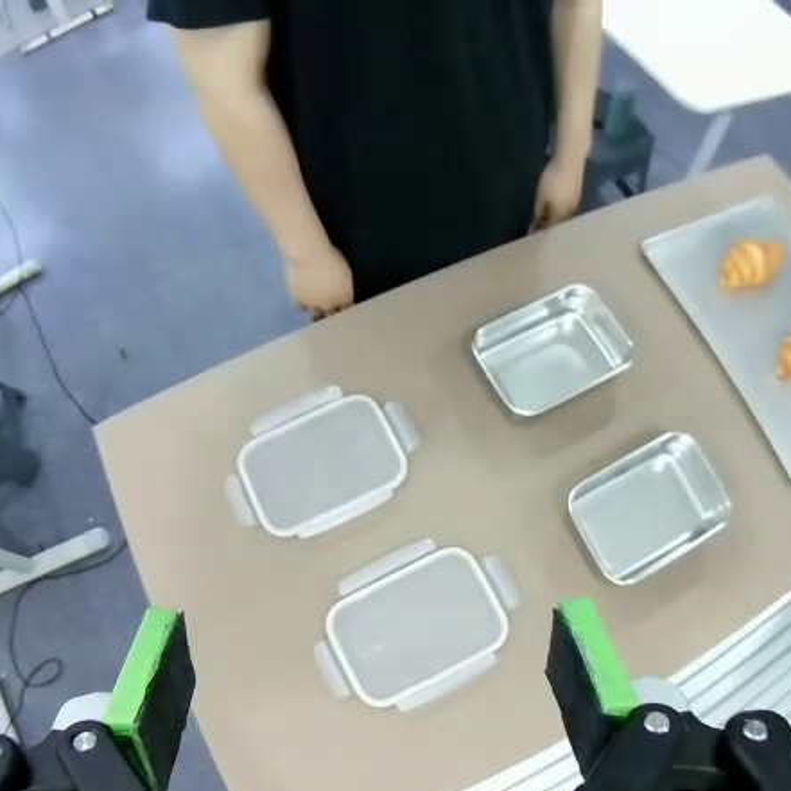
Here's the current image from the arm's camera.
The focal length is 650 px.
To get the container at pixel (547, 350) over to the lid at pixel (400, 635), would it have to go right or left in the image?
left
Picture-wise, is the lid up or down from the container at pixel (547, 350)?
down
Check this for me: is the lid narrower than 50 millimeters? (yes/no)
no
